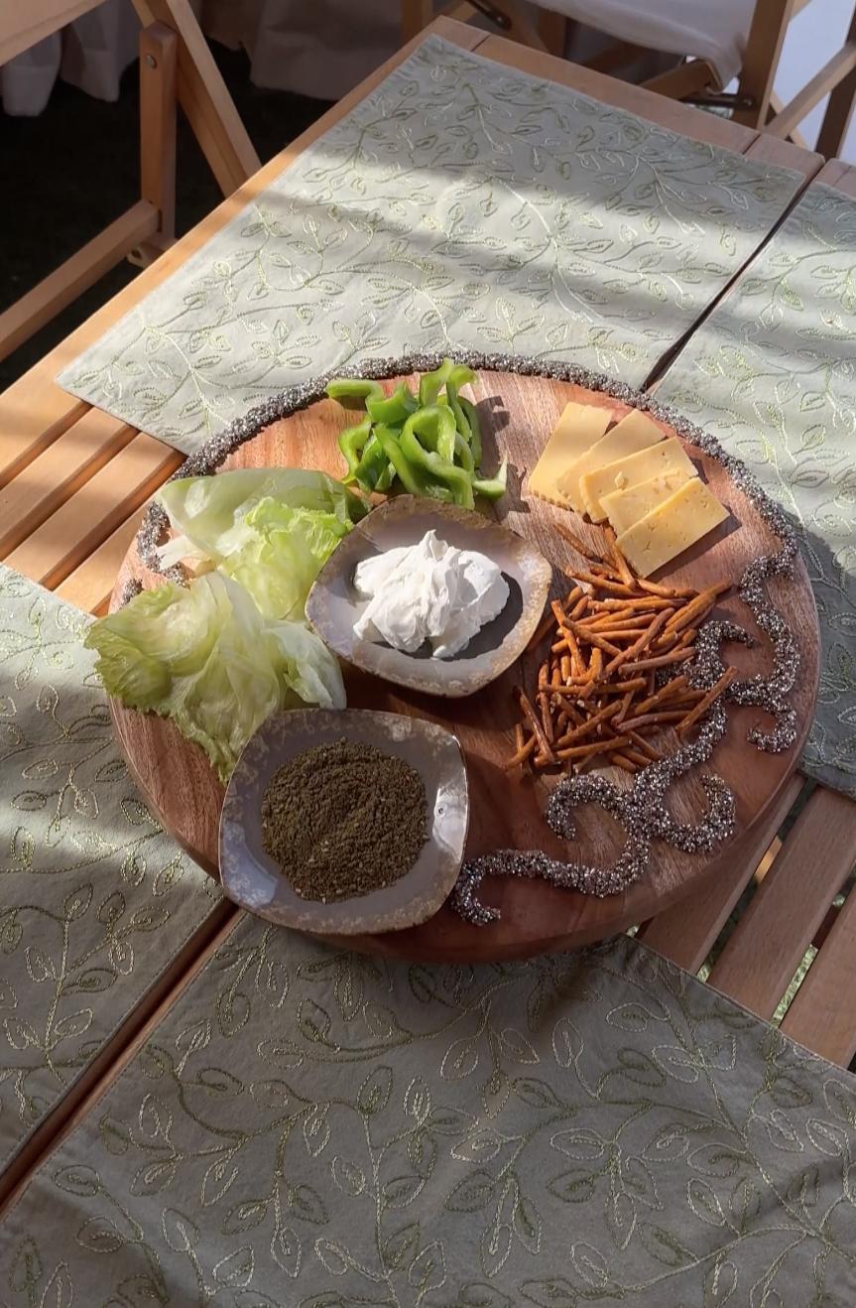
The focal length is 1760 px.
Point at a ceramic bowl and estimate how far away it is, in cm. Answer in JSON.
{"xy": [374, 905], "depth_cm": 82.7}
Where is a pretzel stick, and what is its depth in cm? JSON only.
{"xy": [589, 748], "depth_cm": 88.1}
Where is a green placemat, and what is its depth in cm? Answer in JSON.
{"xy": [444, 246], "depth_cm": 120.3}
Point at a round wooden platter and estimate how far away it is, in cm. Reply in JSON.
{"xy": [498, 708], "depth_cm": 90.4}
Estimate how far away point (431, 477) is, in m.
0.968
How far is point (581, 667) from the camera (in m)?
0.901
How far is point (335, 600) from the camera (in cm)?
91.4
